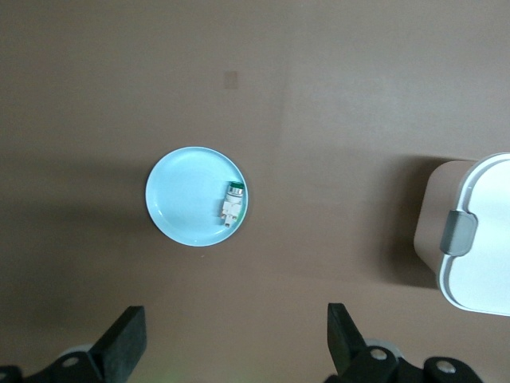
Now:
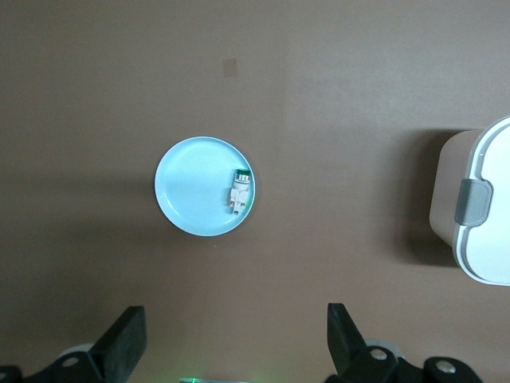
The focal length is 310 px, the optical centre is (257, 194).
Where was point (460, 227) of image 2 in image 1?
[445, 256]
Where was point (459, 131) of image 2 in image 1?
[447, 160]
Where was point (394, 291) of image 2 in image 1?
[375, 309]
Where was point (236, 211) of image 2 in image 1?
[227, 223]
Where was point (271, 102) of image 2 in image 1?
[269, 117]
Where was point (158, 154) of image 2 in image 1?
[152, 160]
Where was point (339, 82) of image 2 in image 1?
[338, 103]
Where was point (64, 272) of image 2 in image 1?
[43, 274]
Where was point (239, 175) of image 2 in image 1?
[232, 188]
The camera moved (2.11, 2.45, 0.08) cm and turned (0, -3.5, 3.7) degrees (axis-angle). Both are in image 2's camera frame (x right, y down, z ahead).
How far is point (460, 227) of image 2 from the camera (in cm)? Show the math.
Match in image 1: (445, 256)
Lens distortion: small
Corrected for the turn = (445, 256) rotated by (0, 3.5, -3.7) degrees = (476, 245)
Parallax in y = 245 − 227 = 18 px
Pixels from centre = 245 − 194 = 51 px
Depth = (focal length × move down − pixels from centre × move ahead) ÷ parallax = (310 × 2.45 − 51 × 0.08) ÷ 18 = (759.5 − 4.08) ÷ 18 = 755.42 ÷ 18 = 42.0 cm
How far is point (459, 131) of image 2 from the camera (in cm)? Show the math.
Match in image 1: (447, 160)
Lens distortion: small
Corrected for the turn = (447, 160) rotated by (0, 3.5, -3.7) degrees = (471, 145)
Parallax in y = 145 − 131 = 14 px
Pixels from centre = 145 − 194 = -49 px
Depth = (focal length × move down − pixels from centre × move ahead) ÷ parallax = (310 × 2.45 − (-49) × 0.08) ÷ 14 = (759.5 − (-3.92)) ÷ 14 = 763.42 ÷ 14 = 54.5 cm
